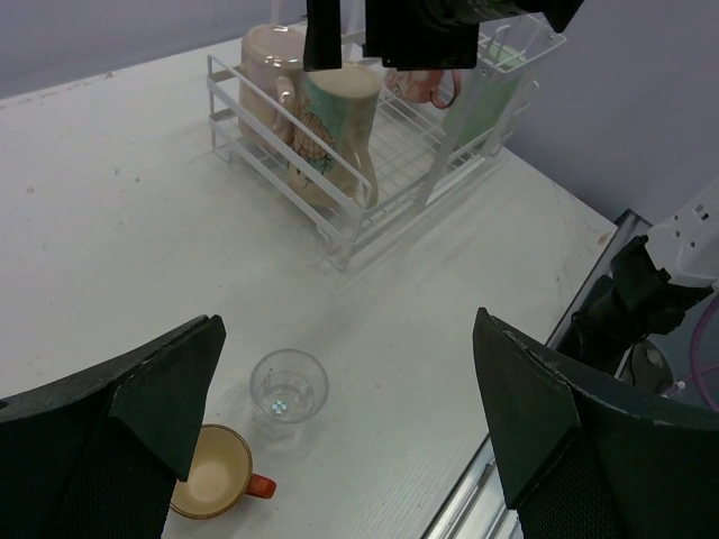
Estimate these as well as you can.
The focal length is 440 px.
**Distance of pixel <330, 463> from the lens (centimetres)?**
Approximately 39.1 cm

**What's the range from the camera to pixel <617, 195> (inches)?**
Approximately 29.1 in

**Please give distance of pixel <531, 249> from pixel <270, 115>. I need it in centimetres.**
Approximately 40.1 cm

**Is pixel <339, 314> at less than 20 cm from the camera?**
No

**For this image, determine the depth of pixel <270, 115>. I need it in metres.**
Approximately 0.485 m

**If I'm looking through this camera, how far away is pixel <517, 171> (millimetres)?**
Approximately 739 mm

